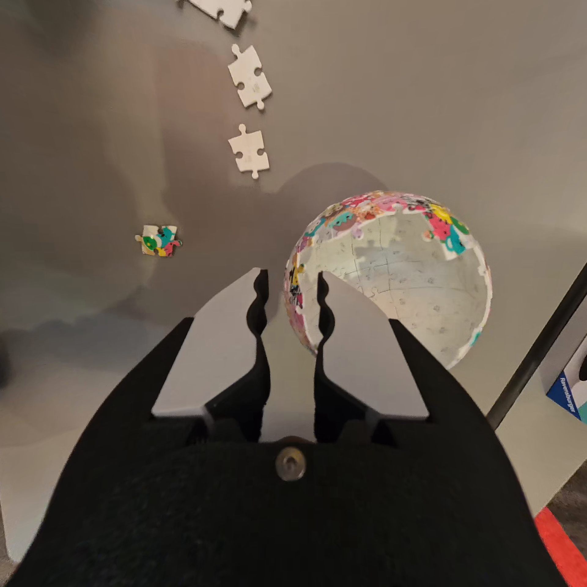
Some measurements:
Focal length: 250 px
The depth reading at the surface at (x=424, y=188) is 22.1cm.
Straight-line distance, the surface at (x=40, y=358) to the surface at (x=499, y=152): 48.6cm.
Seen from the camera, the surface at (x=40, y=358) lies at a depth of 26.0cm.
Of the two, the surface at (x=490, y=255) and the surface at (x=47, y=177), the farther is the surface at (x=490, y=255).
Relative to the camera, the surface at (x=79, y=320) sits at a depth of 24.8cm.
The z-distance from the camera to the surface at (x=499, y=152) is 21.3cm.
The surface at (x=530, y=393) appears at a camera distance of 30.0cm.
